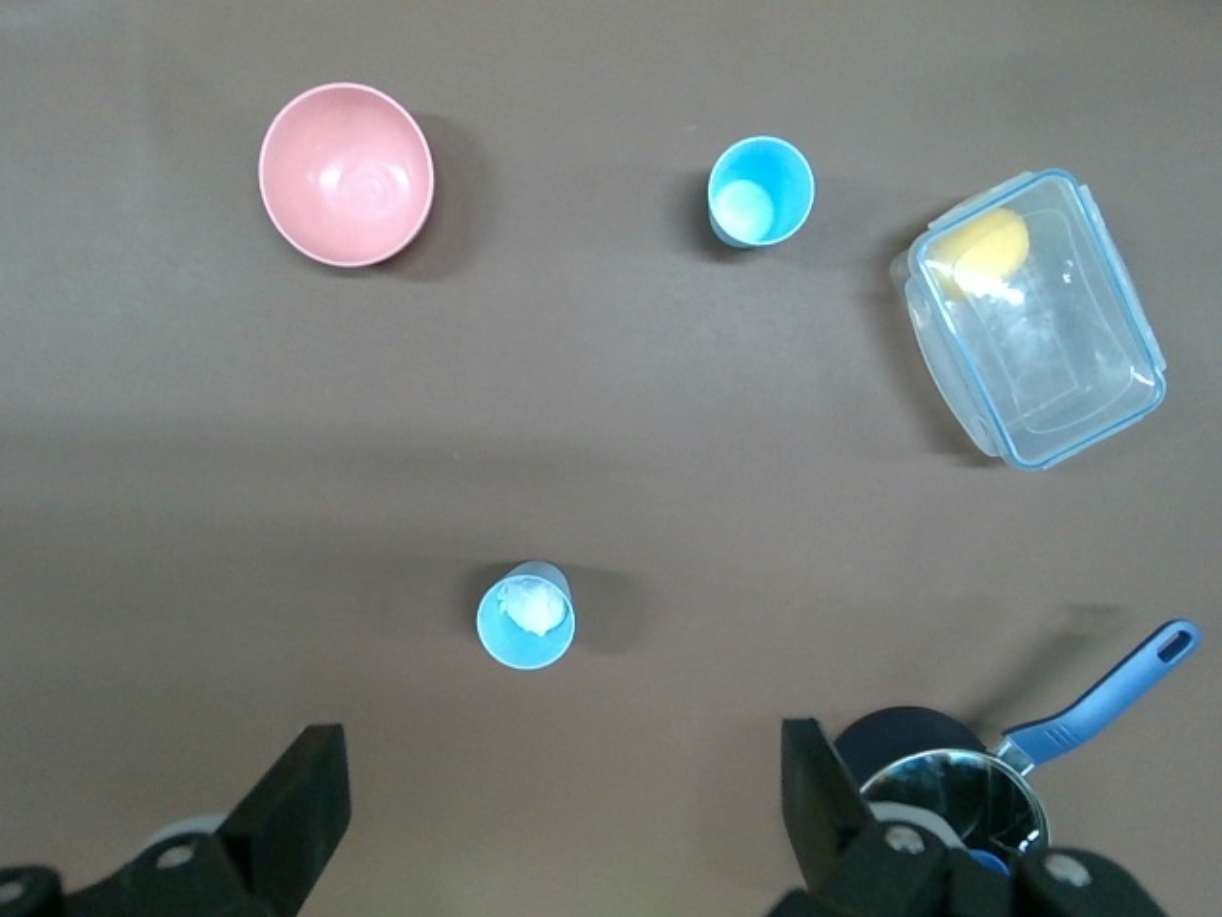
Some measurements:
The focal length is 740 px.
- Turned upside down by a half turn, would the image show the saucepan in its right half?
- No.
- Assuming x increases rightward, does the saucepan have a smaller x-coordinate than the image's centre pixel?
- No.
